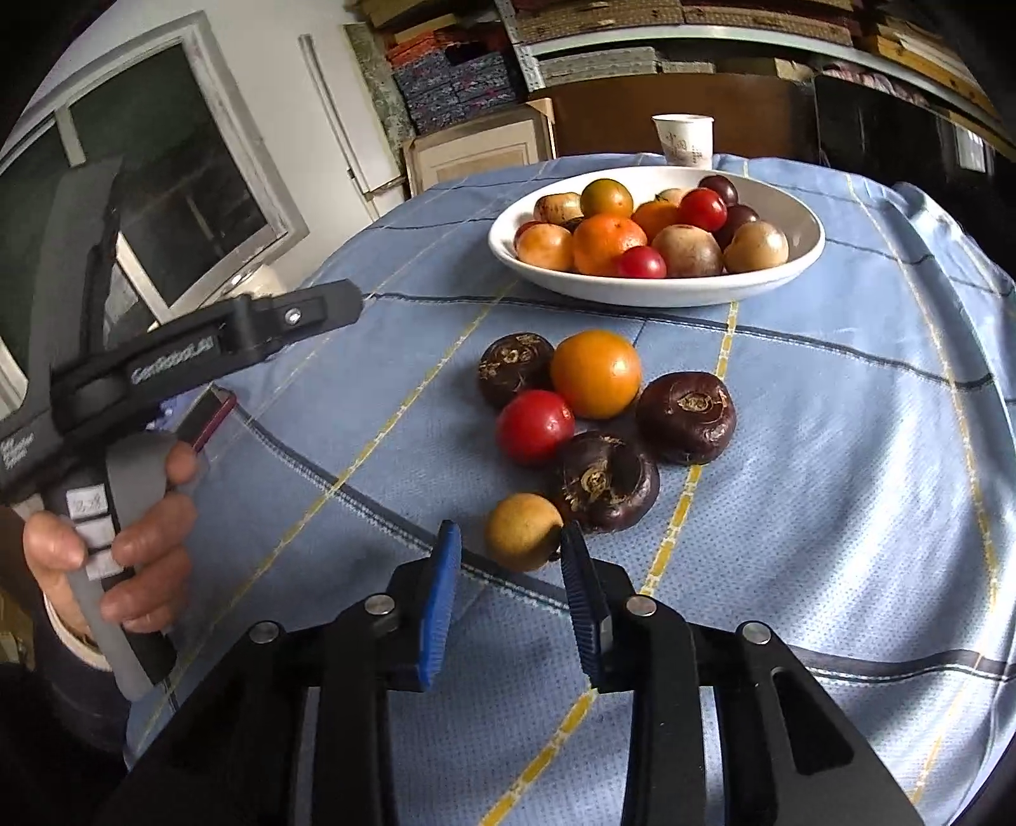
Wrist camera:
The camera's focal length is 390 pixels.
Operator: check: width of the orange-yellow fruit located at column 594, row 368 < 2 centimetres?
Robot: No.
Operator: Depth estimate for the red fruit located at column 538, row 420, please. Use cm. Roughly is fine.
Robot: 15 centimetres.
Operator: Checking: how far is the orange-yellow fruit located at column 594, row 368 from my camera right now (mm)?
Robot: Approximately 153 millimetres.
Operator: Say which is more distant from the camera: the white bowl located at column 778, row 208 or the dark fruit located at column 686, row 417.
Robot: The white bowl.
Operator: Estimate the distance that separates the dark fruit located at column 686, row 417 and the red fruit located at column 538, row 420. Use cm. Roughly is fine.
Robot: 6 centimetres or so.
